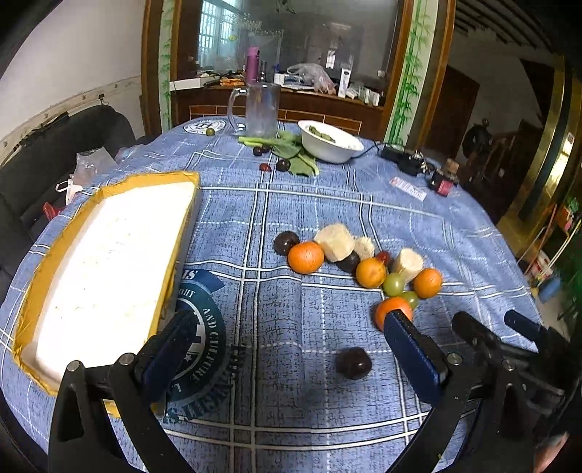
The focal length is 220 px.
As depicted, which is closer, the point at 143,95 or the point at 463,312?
the point at 463,312

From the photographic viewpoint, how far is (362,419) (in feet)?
0.427

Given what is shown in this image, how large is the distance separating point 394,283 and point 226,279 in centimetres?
17.4

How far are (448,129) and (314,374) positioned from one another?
513.5 cm

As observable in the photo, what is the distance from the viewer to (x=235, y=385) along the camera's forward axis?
144 millimetres

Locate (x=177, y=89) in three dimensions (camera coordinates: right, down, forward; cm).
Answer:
(-63.0, -86.9, 90.9)

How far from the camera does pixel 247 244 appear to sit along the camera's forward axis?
254mm

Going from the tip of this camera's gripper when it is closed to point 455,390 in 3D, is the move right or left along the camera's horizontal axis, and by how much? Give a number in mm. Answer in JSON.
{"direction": "right", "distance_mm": 54}

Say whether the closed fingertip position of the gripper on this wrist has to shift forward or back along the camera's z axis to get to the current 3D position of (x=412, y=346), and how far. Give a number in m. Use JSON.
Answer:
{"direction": "back", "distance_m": 0.054}

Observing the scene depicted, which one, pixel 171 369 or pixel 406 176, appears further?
pixel 406 176

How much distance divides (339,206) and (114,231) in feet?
1.086

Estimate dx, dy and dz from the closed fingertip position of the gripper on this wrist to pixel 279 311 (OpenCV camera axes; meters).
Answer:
(-0.009, 0.025, 0.065)

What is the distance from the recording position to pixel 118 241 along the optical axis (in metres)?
0.228

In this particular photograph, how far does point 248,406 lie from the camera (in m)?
0.133

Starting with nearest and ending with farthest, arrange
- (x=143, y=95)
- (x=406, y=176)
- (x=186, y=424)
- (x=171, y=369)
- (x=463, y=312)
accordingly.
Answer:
(x=171, y=369), (x=186, y=424), (x=463, y=312), (x=406, y=176), (x=143, y=95)

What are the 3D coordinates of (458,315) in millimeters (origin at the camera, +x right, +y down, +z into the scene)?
(138, 58, 138)

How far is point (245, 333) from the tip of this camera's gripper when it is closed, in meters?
0.073

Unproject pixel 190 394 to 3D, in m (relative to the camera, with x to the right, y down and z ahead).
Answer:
(-0.077, 0.115, 0.131)

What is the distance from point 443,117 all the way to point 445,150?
2.348ft

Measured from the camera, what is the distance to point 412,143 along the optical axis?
3.691ft

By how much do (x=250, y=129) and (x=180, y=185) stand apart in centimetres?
27.6

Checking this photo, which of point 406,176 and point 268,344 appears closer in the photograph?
point 268,344

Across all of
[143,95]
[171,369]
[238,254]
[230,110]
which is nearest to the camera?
[171,369]

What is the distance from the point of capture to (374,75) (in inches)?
36.72

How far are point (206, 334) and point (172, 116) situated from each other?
1563mm

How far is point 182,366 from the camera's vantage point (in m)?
0.146

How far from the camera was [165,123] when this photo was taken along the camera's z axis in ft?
4.098
